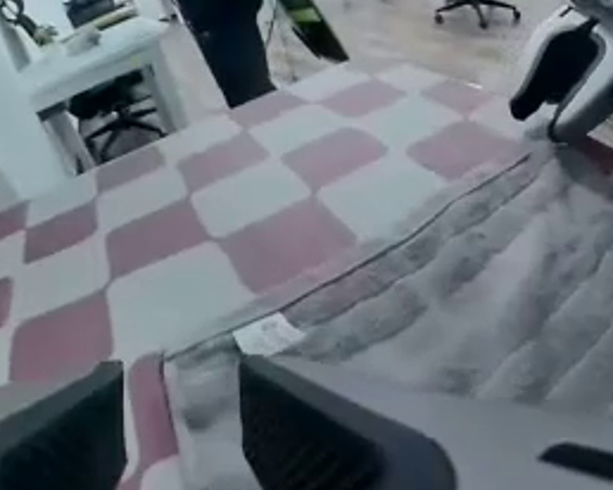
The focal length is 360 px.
nearer the camera? point column 148, row 29 or point column 493, row 103
Answer:
Point column 493, row 103
what depth is point column 483, row 286 at
Answer:
Approx. 222 mm
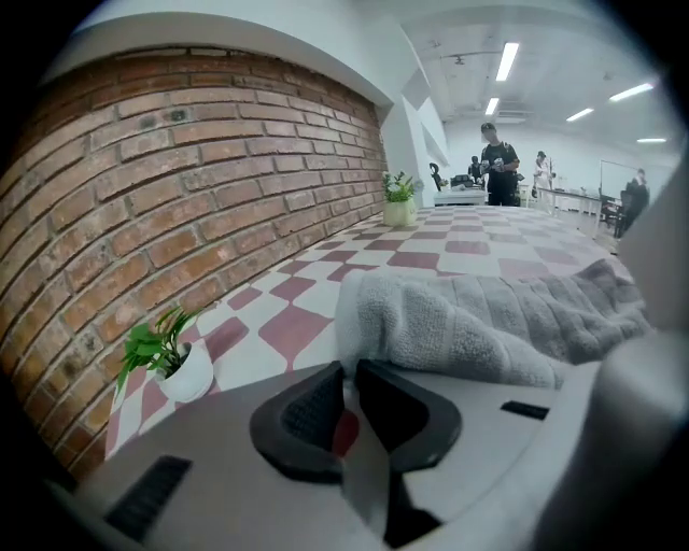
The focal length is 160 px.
nearer the camera? point column 264, row 293 or point column 210, row 354
Answer:
Point column 210, row 354
what depth is point column 261, row 323 at
Answer:
Approx. 207 mm
